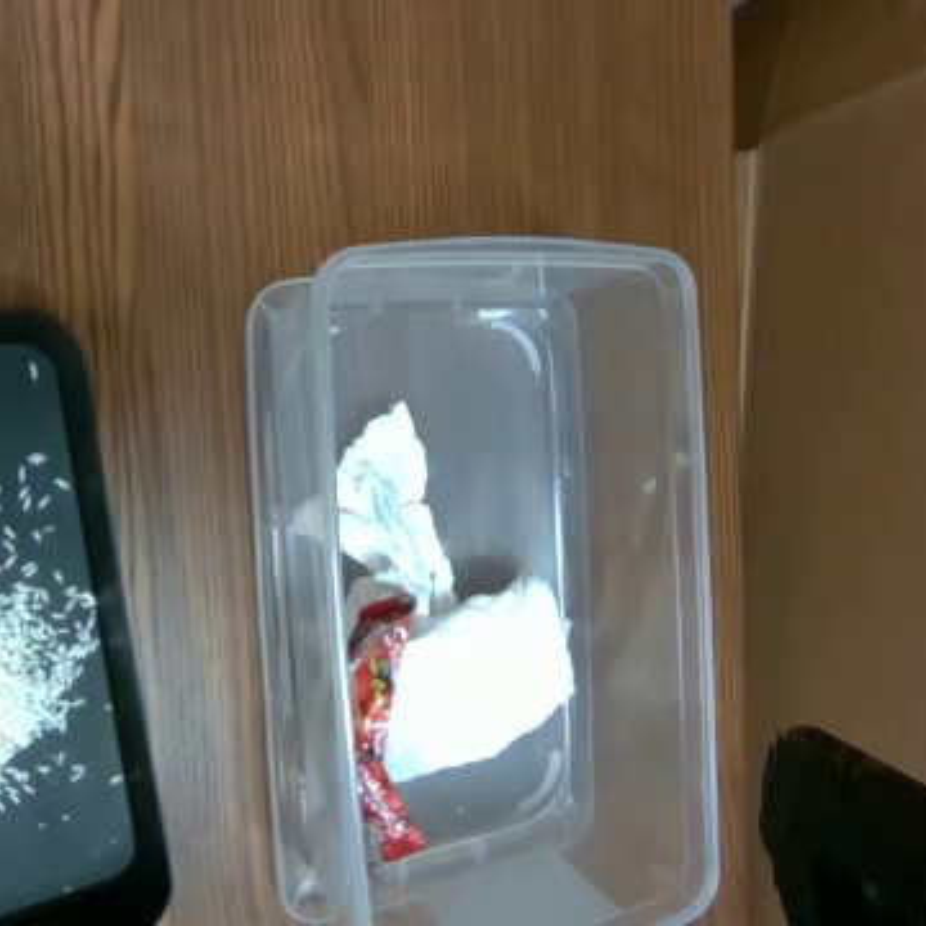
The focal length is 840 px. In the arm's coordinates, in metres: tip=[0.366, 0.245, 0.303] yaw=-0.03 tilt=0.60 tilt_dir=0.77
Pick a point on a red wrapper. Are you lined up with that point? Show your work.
Red wrapper: pixel (387, 616)
Spot straight below the gripper: (72, 517)
Offset right in the picture ≈ 0.129 m
Offset up in the picture ≈ -0.044 m
Picture right, in the arm's axes = (cos(yaw), sin(yaw)) = (cos(-0.03), sin(-0.03)) = (1.000, -0.030)
Picture up, in the arm's axes = (-sin(yaw), cos(yaw)) = (0.030, 1.000)
Move = offset right × picture right + offset up × picture up = 0.129 × (1.000, -0.030) + (-0.044) × (0.030, 1.000) = (0.128, -0.048) m
Goal = tip + move = (0.366, 0.245) + (0.128, -0.048) = (0.494, 0.197) m
Distance to move = √(0.128² + (-0.048)²) = 0.137 m
Lined up (within 0.02 m)? 0.137 ≥ 0.02, so no
